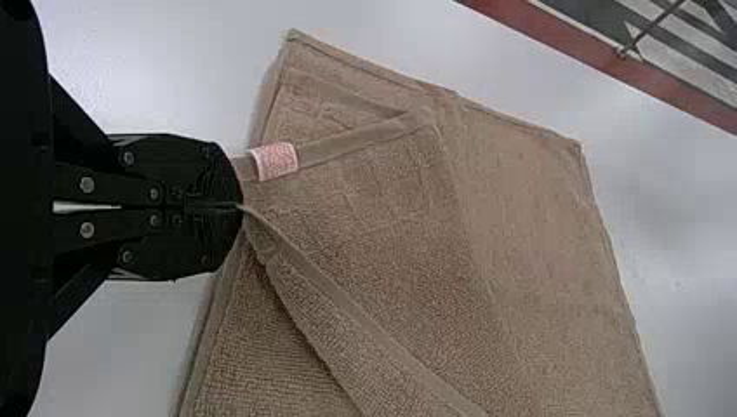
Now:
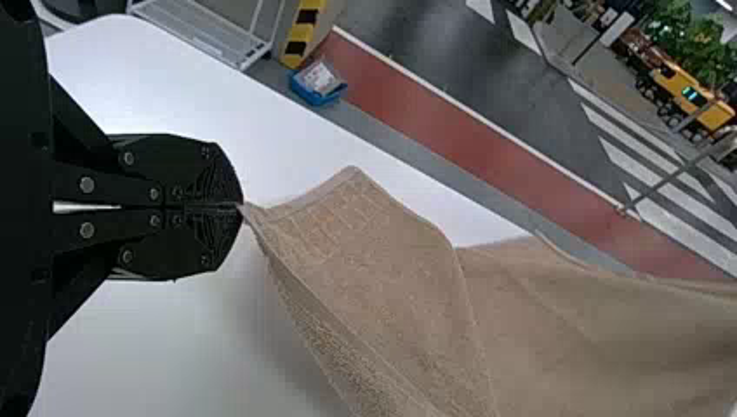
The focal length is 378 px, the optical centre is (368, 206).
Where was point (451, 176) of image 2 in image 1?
hidden
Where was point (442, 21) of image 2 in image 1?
out of view
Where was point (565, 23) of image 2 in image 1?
out of view
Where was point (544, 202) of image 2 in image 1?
hidden
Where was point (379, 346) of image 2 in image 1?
[340, 143]
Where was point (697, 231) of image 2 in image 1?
[700, 65]
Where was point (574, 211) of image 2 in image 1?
hidden
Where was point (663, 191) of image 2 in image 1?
[664, 25]
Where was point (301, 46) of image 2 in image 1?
out of view
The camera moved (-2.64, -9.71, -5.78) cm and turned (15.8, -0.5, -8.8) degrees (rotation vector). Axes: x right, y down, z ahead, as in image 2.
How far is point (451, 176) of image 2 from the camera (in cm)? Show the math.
Same point in image 1: hidden, so can't triangulate
Depth ≈ 229.5 cm
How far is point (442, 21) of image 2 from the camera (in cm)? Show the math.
Same point in image 1: out of view, so can't triangulate
Depth ≈ 446.1 cm
